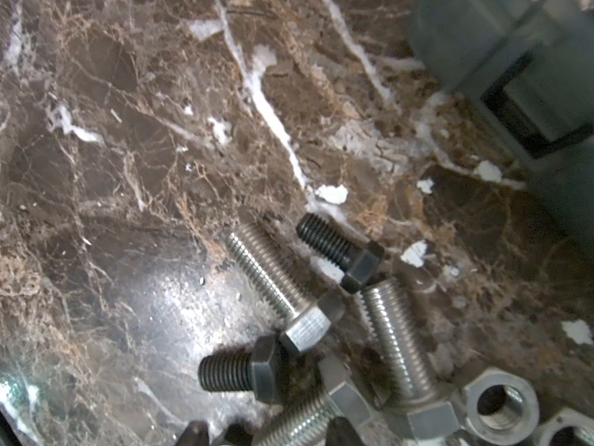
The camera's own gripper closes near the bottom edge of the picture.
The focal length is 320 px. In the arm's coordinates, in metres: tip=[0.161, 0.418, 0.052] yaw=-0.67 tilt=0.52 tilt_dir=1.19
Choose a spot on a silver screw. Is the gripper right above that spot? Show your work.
Silver screw: at (298, 435)
Spot straight below the gripper: (274, 407)
Offset right in the image ≈ 0.009 m
Offset up in the image ≈ -0.011 m
Image right, in the arm's axes = (cos(yaw), sin(yaw)) = (cos(-0.67), sin(-0.67)) = (0.784, -0.621)
Image up, in the arm's axes = (-sin(yaw), cos(yaw)) = (0.621, 0.784)
Move = offset right * image right + offset up * image up = 0.009 * (0.784, -0.621) + (-0.011) * (0.621, 0.784) = (0.000, -0.014) m
New position = tip + move = (0.161, 0.418) + (0.000, -0.014) = (0.161, 0.404) m
Distance to move = sqrt(0.000^2 + (-0.014)^2) = 0.014 m
Lined up (within 0.02 m)? 0.014 < 0.02, so yes
